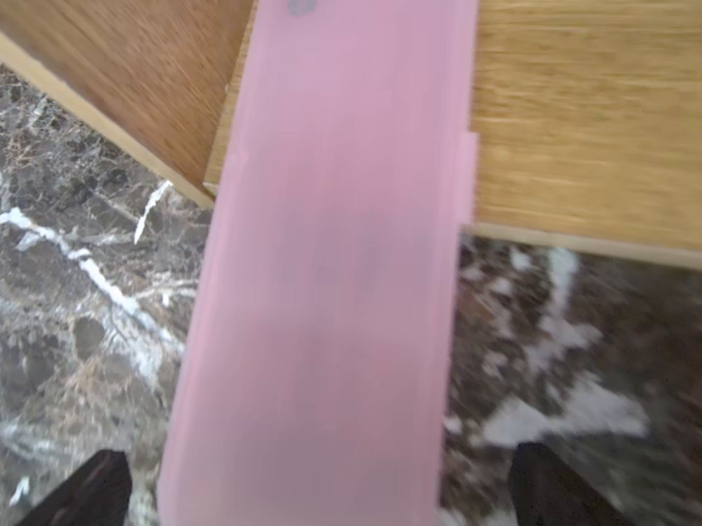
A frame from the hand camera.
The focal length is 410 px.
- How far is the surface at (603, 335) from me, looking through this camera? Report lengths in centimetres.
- Somewhere near 13.8 cm.
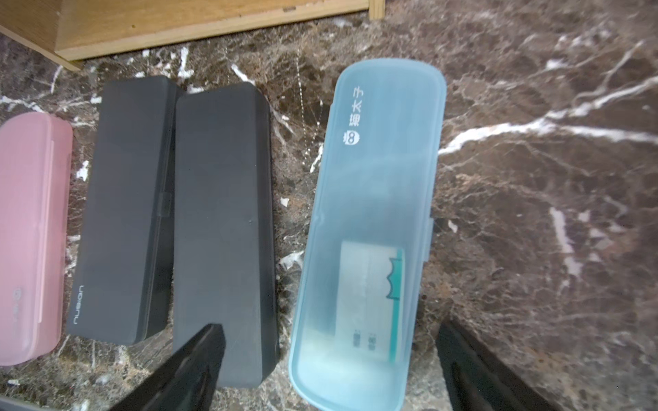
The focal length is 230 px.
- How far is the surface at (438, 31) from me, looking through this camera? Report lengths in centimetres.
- Somewhere near 17.2 cm.
